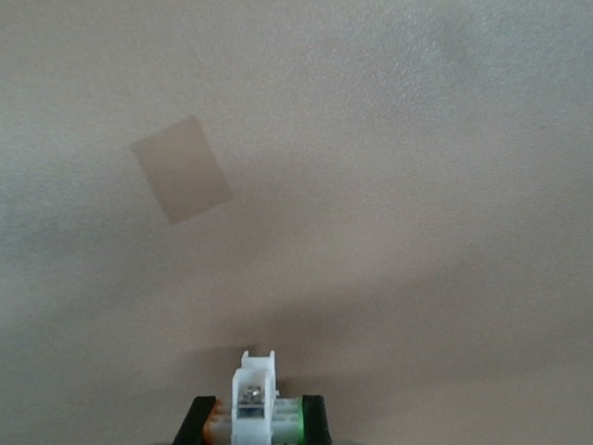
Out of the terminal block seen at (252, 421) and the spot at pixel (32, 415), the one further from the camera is the spot at pixel (32, 415).
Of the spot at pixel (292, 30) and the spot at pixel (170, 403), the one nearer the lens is the spot at pixel (292, 30).
